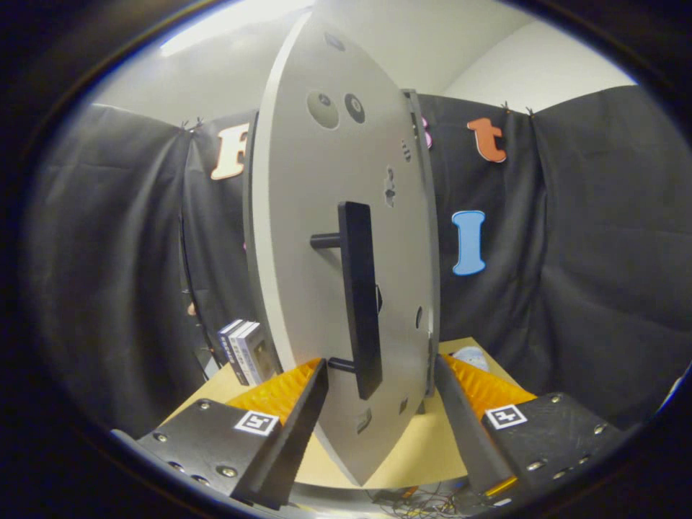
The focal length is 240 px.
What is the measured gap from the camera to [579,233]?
0.620m

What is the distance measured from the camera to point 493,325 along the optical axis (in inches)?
35.96

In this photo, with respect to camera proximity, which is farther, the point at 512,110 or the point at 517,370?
the point at 517,370

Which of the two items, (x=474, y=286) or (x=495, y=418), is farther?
(x=474, y=286)

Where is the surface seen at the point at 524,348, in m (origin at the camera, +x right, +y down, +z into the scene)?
(0.947, 0.555, 0.920)

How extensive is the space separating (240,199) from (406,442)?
1147 millimetres

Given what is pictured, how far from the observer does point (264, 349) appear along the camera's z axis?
82.1 centimetres

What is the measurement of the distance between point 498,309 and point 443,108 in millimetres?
1112

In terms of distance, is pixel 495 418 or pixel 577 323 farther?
pixel 577 323

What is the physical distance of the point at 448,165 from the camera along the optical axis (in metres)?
0.838

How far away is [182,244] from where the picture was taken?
96.9cm

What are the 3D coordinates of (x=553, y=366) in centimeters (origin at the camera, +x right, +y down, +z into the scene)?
(103.5, 63.0, 72.3)

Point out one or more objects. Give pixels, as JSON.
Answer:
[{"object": "light wooden table", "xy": [411, 447]}, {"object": "pale grey cabinet door", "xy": [317, 215]}]

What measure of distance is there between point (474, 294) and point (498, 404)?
963 mm

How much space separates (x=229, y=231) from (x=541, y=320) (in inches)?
62.03

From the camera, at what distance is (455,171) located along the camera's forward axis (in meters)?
0.839

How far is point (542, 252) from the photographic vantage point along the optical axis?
0.833 meters

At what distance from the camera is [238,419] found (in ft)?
0.226
